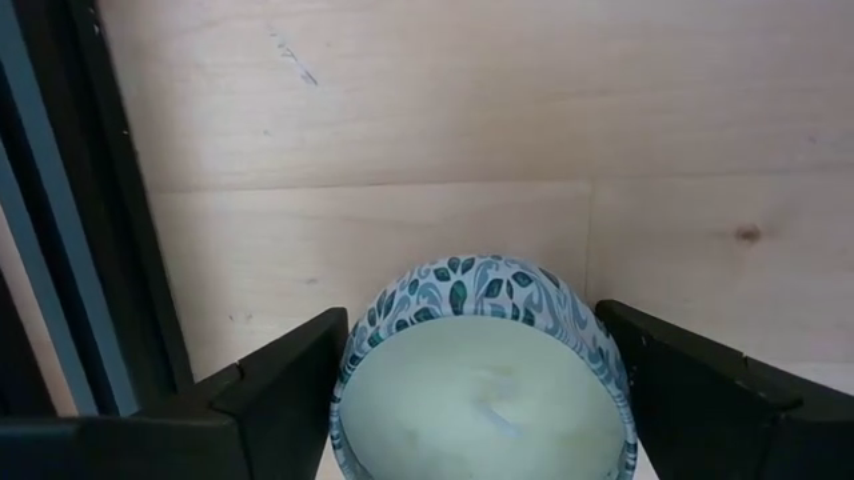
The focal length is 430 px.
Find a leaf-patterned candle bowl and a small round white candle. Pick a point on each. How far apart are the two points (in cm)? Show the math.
Leaf-patterned candle bowl: pixel (497, 287), depth ≈ 7.9 cm
Small round white candle: pixel (475, 404), depth ≈ 8.7 cm
Gap in the image plane ≈ 2.5 cm
Depth gap = 8.7 − 7.9 = 0.8 cm
Straight-line distance = √(gap in the image plane² + depth gap²) = √(2.5² + 0.8²) = 2.6 cm
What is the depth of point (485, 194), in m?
0.090
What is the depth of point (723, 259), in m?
0.087
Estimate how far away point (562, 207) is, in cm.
8.9
